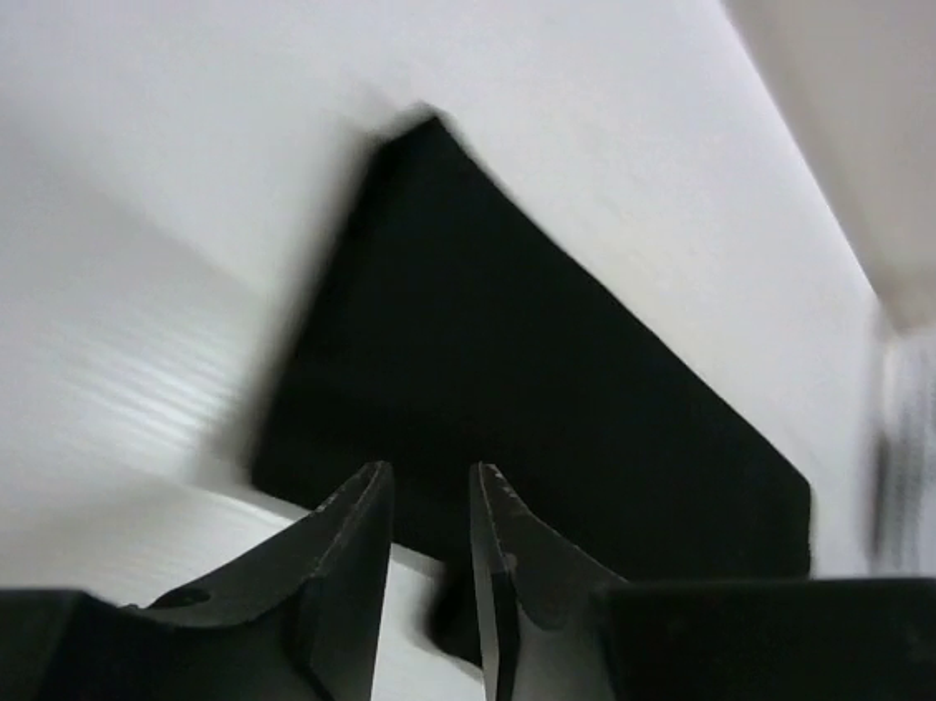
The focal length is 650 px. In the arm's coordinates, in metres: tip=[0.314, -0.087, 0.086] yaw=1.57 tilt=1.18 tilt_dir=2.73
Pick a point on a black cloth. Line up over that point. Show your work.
Black cloth: pixel (458, 343)
Going straight down, the gripper lands at: (267, 482)
Error right in the picture ≈ 0.077 m
Error up in the picture ≈ 0.056 m
Picture right, in the arm's axes = (cos(yaw), sin(yaw)) = (cos(1.57), sin(1.57)) = (0.001, 1.000)
Picture up, in the arm's axes = (-sin(yaw), cos(yaw)) = (-1.000, 0.001)
Move = error right × picture right + error up × picture up = 0.077 × (0.001, 1.000) + 0.056 × (-1.000, 0.001) = (-0.056, 0.077) m
Goal = tip + move = (0.314, -0.087) + (-0.056, 0.077) = (0.258, -0.010) m
Length of the move = √((-0.056)² + 0.077²) = 0.095 m
Lined up before moving (within 0.02 m)? 0.095 ≥ 0.02, so no
